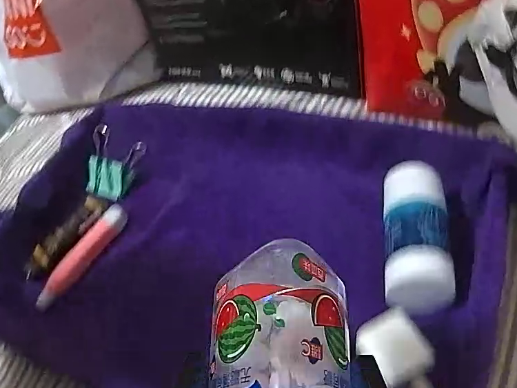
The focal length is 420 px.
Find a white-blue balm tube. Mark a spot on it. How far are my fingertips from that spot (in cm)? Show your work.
Where the fingertips would meet: at (282, 373), depth ≈ 12.9 cm
White-blue balm tube: at (415, 209), depth ≈ 21.0 cm
Ahead = object depth − fingertip depth = 21.0 − 12.9 = 8.1 cm
Right of the fingertips ≈ 6.9 cm
Down from the fingertips ≈ -6.1 cm
Total distance = √(ahead² + right² + down²) = √(8.1² + 6.9² + (-6.1)²) = 12.3 cm
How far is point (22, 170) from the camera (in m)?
0.385
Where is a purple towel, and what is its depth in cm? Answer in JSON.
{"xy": [227, 181], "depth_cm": 29.7}
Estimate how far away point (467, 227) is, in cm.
23.2
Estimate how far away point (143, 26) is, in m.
0.365
